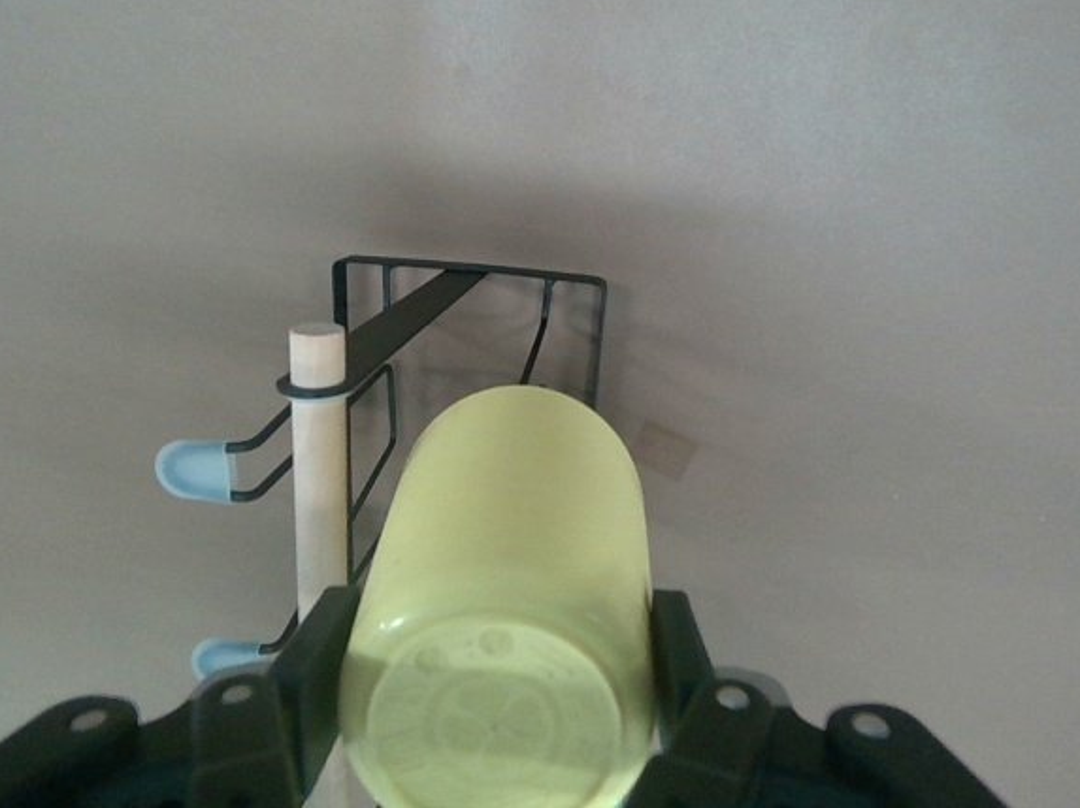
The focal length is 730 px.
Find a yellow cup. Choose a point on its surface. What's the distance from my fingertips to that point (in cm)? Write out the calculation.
Where the fingertips would meet: pixel (510, 624), depth ≈ 16.4 cm
Yellow cup: pixel (498, 690), depth ≈ 12.2 cm
Ahead = object depth − fingertip depth = 12.2 − 16.4 = -4.2 cm
Right of the fingertips ≈ 0.1 cm
Down from the fingertips ≈ -0.4 cm
Distance = √(ahead² + right² + down²) = √((-4.2)² + 0.1² + (-0.4)²) = 4.2 cm
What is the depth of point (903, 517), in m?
0.358
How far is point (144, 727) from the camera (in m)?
0.112
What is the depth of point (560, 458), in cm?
16.3
